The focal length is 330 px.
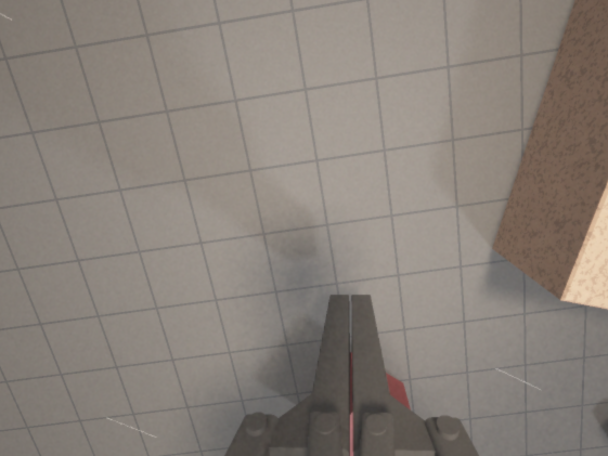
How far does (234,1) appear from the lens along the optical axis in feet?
0.417

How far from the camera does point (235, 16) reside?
0.422 ft

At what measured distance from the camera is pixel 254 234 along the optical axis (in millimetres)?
155

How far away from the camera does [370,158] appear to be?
0.459ft

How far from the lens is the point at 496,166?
135 mm

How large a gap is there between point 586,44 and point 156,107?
0.169 meters

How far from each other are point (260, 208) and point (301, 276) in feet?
0.126

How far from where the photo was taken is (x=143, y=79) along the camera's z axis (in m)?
0.139

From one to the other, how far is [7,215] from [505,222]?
8.95 inches

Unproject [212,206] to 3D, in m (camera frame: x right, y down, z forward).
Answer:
(-0.041, -0.010, 0.153)

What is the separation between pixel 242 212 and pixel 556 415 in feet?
0.650

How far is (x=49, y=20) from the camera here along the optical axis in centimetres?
13.6

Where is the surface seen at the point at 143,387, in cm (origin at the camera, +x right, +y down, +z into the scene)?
(-8.4, 8.3, 18.6)

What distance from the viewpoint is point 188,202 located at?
0.504 feet

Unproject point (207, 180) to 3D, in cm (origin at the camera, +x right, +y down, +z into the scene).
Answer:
(-4.3, -2.2, 15.0)

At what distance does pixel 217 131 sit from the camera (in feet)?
0.469

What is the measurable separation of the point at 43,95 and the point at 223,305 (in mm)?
120
